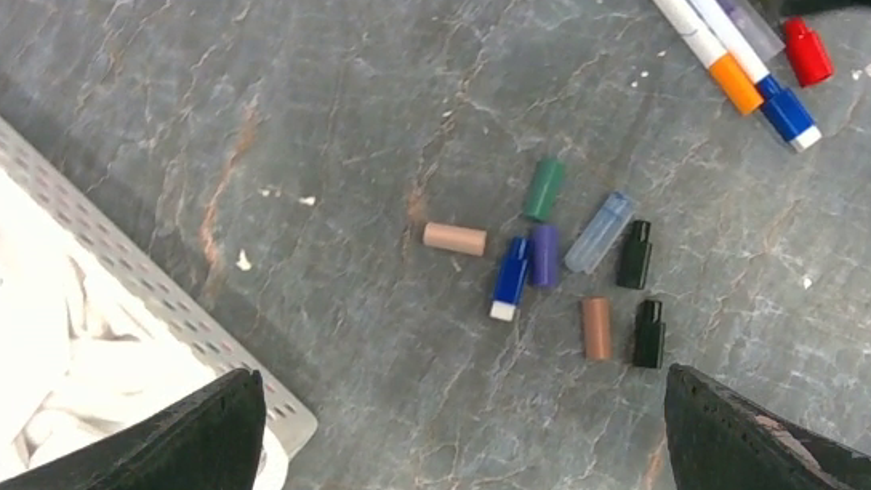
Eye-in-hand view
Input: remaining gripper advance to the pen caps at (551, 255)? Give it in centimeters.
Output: Around 15.5 cm forward.
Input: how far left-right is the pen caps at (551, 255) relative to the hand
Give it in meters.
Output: 0.043 m right, roughly.
